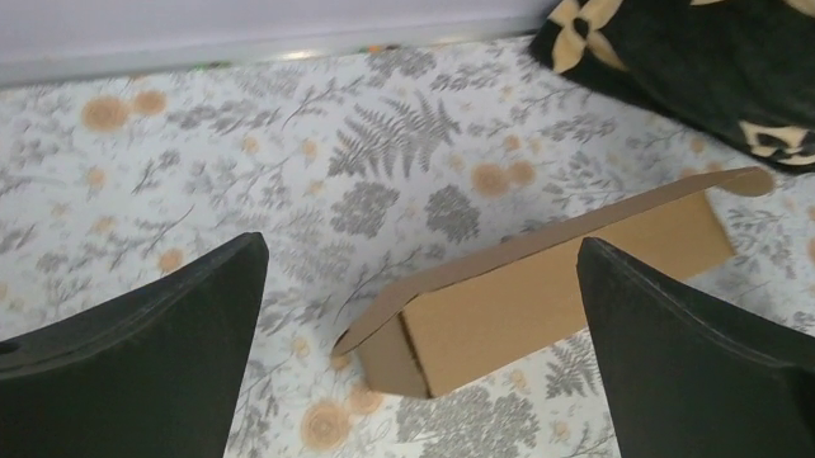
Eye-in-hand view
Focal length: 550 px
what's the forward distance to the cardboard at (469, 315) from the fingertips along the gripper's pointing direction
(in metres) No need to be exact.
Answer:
0.07
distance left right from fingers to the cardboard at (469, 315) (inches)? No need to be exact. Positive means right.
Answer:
1
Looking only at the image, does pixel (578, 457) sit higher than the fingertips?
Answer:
no
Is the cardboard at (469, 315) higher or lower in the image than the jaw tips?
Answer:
lower
